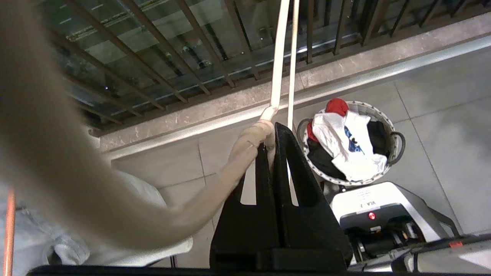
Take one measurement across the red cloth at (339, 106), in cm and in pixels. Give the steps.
Physical size ≈ 9.0 cm
Edge pixels: (326, 103), (348, 109)
Size in pixels = sqrt((348 - 326)^2 + (109 - 103)^2) = 23 px
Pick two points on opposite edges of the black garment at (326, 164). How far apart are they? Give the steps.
Physical size ≈ 19.2 cm
Edge pixels: (308, 145), (340, 179)
Size in pixels = sqrt((340 - 308)^2 + (179 - 145)^2) = 47 px
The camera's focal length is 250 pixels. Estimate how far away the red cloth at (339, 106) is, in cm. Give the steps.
Distance = focal length * physical size / size in pixels = 250 * 9.0 / 23 = 97.8 cm
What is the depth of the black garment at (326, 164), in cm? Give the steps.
Distance = focal length * physical size / size in pixels = 250 * 19.2 / 47 = 102.1 cm
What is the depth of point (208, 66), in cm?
111.2
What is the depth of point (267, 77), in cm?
120.0
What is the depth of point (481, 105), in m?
1.168
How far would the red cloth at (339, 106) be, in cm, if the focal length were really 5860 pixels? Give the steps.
Distance = focal length * physical size / size in pixels = 5860 * 9.0 / 23 = 2293.0 cm
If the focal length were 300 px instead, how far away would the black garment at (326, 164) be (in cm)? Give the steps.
Distance = focal length * physical size / size in pixels = 300 * 19.2 / 47 = 122.6 cm
